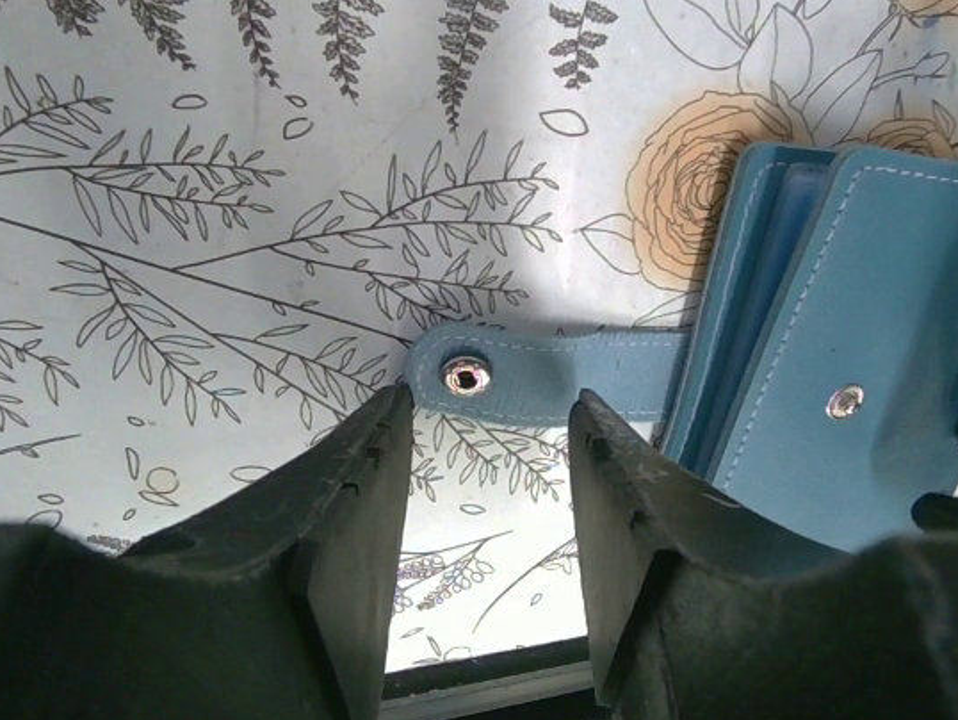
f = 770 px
Prompt: Could you work out how far sideways the hand has to go to line up with the card holder near (887, 344)? A rough figure will do.
Response: It comes to 8 centimeters to the right.

Prompt: How far past the fingertips, in the pointing direction, is the card holder near (887, 344)? A rough figure will do.
Response: About 1 centimeter, forward only.

